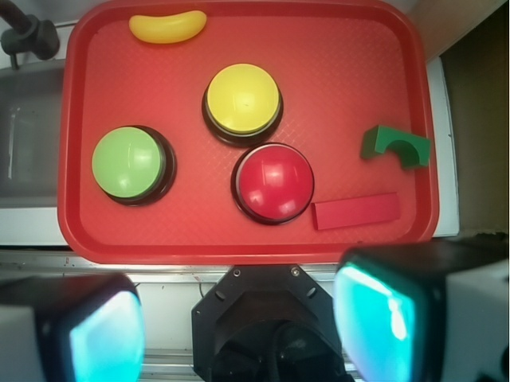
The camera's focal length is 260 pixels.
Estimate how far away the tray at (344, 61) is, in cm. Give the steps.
Physical size ≈ 39.9 cm
Edge pixels: (61, 132), (432, 132)
Size in pixels = 432 - 61 = 371 px
Depth = focal length · physical size / size in pixels = 260 · 39.9 / 371 = 28.0 cm
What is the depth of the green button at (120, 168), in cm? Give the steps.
Physical size ≈ 6.9 cm
Edge pixels: (101, 188), (152, 137)
Size in pixels = √((152 - 101)² + (188 - 137)²) = 72 px
Depth = focal length · physical size / size in pixels = 260 · 6.9 / 72 = 24.9 cm
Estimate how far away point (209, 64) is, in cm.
29.0
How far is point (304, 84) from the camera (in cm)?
28.9
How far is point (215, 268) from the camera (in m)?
0.27
